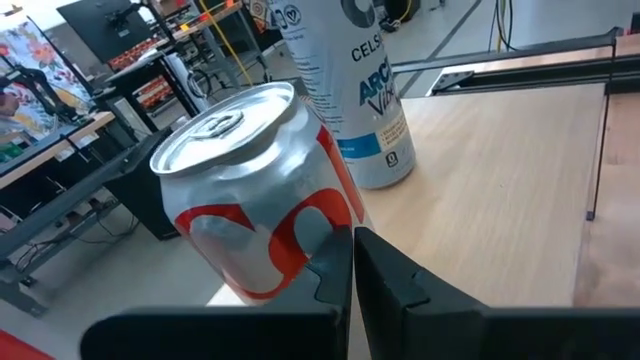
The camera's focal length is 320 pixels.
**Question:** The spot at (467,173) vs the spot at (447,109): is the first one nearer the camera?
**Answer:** yes

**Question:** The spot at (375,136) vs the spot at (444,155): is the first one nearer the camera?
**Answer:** yes

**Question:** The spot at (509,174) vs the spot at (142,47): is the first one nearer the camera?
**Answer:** yes

